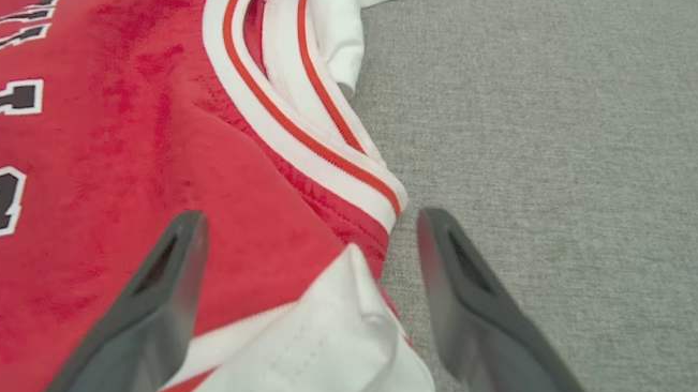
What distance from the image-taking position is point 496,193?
0.196 meters

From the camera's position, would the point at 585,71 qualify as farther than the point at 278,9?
Yes

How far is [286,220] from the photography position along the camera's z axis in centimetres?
14.6

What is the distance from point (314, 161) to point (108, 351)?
0.347 feet

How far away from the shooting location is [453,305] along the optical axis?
0.289ft

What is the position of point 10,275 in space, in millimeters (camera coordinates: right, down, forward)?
(-101, 24, 149)

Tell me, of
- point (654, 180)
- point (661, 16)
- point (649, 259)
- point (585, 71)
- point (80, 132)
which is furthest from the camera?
point (661, 16)

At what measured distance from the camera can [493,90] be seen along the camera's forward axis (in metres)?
0.231

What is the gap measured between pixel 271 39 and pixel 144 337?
0.158 m

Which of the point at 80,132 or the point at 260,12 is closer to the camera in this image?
the point at 80,132

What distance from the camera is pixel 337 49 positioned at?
0.204 meters

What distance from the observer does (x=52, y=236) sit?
6.03 inches

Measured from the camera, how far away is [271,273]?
139 mm

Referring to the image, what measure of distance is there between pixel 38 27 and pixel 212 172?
3.62 inches

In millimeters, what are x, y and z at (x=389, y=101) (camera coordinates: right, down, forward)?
(17, -40, 222)

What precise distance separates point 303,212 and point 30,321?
88mm

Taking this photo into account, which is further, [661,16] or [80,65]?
[661,16]

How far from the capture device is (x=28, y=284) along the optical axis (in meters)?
0.150

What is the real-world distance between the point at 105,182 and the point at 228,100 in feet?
0.160

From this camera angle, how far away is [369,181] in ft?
0.560

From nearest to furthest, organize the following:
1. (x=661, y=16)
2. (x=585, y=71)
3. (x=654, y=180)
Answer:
(x=654, y=180) < (x=585, y=71) < (x=661, y=16)

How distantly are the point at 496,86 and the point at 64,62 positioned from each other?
0.566 feet

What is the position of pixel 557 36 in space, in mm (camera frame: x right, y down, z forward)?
(100, -77, 262)
